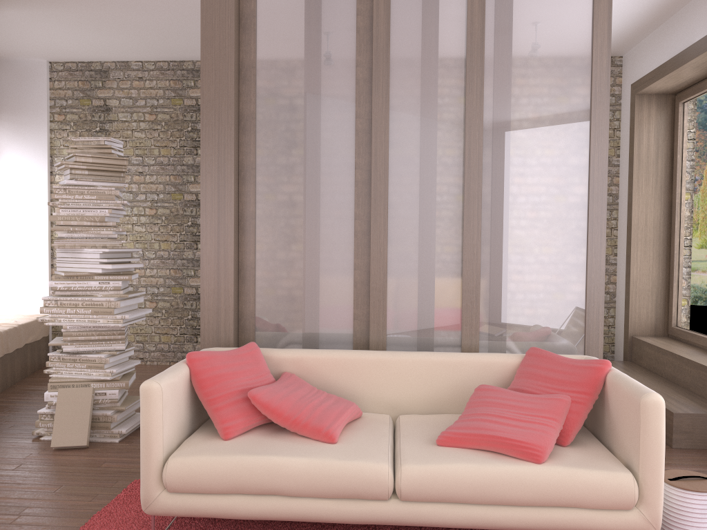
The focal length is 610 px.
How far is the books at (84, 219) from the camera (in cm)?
436.3
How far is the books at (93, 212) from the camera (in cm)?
436.2
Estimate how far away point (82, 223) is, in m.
4.347
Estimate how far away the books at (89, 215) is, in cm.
436.8
